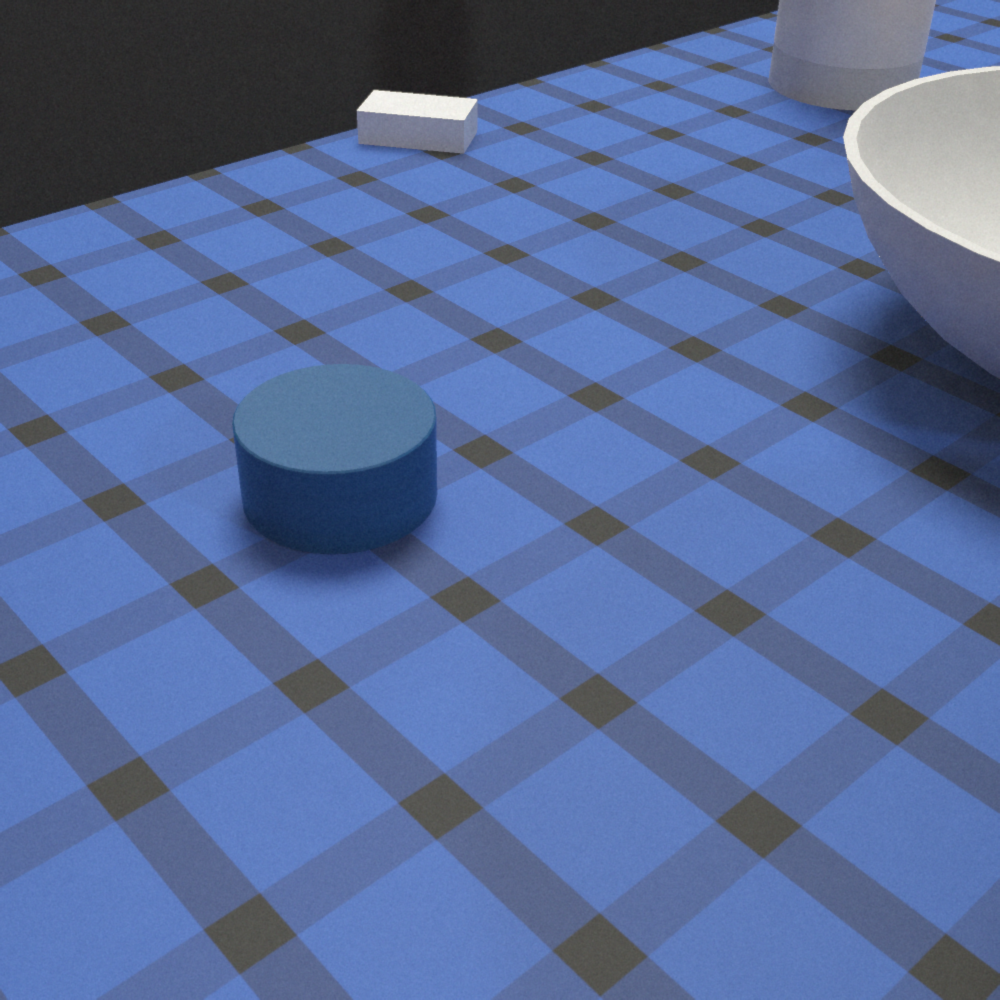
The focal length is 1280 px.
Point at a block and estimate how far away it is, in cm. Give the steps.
Pixel: (417, 121)
Edges: (357, 116), (476, 126)
Span in the image = √((476 - 357)² + (126 - 116)²) = 119 px
Real span ≈ 4.0 cm
Distance from the camera = focal length × real span / span in the image = 1280 × 4.0 / 119 = 43.0 cm
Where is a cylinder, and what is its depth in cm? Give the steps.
Pixel: (336, 458)
Edges: (236, 459), (436, 459)
Span in the image = 436 - 236 = 200 px
Real span ≈ 3.9 cm
Distance from the camera = focal length × real span / span in the image = 1280 × 3.9 / 200 = 25.0 cm
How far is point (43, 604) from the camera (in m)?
0.241
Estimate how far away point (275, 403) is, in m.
0.261
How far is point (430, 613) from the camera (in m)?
0.240
